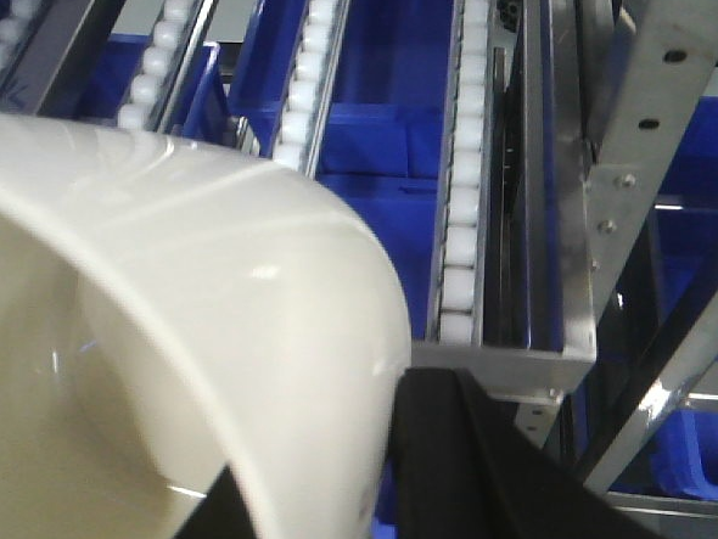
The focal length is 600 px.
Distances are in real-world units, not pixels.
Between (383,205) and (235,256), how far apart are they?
0.820 metres

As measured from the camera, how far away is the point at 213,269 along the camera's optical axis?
79mm

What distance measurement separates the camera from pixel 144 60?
1.778ft

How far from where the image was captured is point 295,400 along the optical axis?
3.09 inches

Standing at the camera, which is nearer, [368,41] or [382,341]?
[382,341]

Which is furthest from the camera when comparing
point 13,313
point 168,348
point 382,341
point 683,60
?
point 683,60

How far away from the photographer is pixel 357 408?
9.1cm

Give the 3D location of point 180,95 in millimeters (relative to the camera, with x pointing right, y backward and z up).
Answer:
(-170, -574, 166)

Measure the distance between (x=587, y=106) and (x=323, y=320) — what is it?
0.440 meters

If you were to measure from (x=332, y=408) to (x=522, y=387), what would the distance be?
369 mm

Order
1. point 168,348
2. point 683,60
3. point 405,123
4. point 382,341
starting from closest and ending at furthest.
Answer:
point 168,348, point 382,341, point 683,60, point 405,123

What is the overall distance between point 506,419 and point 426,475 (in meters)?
0.021

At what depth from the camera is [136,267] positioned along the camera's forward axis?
0.227ft

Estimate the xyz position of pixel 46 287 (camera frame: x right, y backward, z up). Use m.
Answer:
(-0.078, -0.153, -0.004)

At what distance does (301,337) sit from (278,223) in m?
0.020

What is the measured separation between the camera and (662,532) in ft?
2.985

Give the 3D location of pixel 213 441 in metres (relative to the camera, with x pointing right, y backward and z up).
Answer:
(-0.039, -0.165, -0.046)

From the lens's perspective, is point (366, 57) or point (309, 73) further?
point (366, 57)

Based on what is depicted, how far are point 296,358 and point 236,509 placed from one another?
0.065ft

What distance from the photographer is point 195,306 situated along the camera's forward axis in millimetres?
72

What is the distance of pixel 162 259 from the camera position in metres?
0.073

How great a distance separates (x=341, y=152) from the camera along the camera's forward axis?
2.843 feet

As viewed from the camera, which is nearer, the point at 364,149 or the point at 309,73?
the point at 309,73
